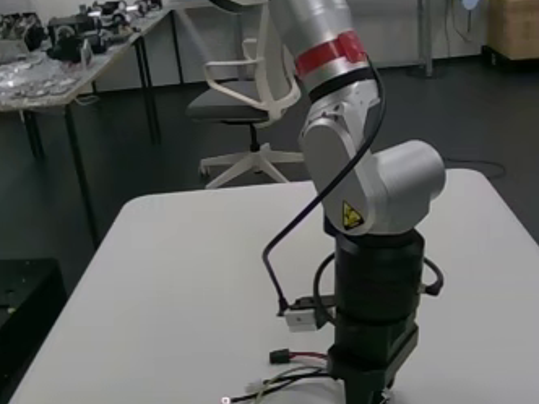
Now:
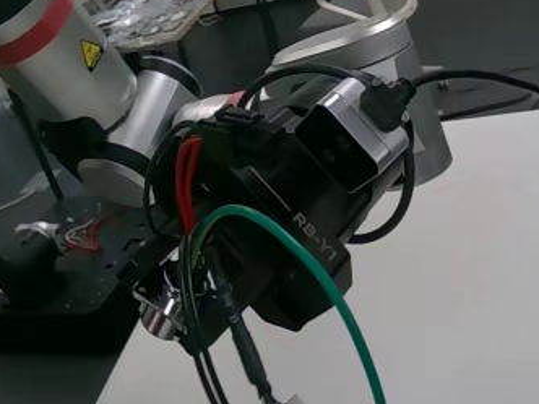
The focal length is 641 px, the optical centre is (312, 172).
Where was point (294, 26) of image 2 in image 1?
[178, 108]
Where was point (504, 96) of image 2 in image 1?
hidden
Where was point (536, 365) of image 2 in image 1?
[446, 368]
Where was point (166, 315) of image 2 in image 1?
moved
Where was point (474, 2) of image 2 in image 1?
hidden
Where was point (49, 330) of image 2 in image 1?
out of view
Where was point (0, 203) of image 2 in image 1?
out of view
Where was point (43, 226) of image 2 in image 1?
out of view
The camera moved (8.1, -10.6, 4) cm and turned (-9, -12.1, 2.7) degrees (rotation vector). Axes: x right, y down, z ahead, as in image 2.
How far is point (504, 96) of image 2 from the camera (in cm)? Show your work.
Match in image 1: hidden, so can't triangulate
Estimated depth: about 298.1 cm
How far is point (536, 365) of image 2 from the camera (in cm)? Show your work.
Match in image 1: (446, 368)
Lens distortion: small
Corrected for the turn = (446, 368) rotated by (9, 12.1, -2.7) degrees = (596, 262)
Parallax in y = 262 - 365 = -103 px
Pixels from centre = 262 - 172 = 90 px
Depth = (focal length * move down - pixels from centre * move ahead) / parallax = (641 * (-10.6) - 90 * 4) / (-103) = (-6794.6 - 360) / (-103) = -7154.6 / (-103) = 69.5 cm
